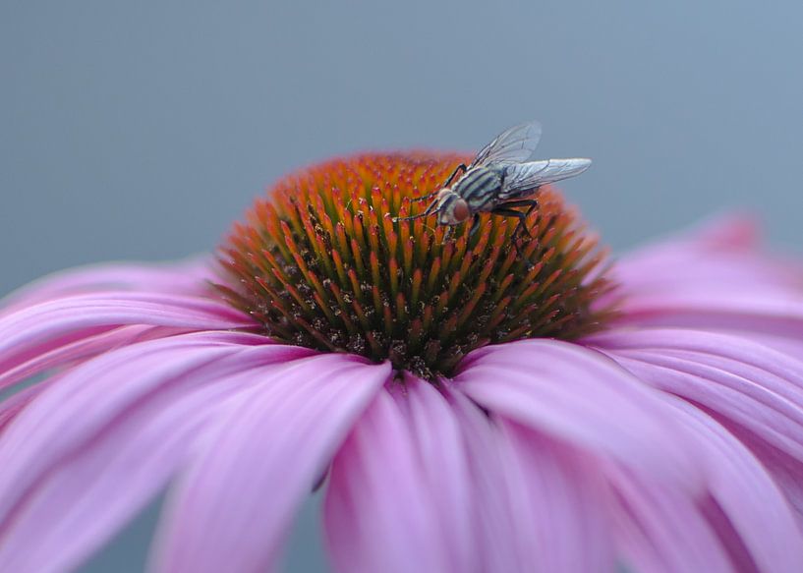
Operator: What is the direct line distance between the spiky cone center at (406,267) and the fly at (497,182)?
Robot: 0.4 inches.
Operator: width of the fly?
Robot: 0.3 inches.
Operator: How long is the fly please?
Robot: 0.6 inches.
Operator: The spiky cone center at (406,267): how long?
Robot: 1.1 inches.
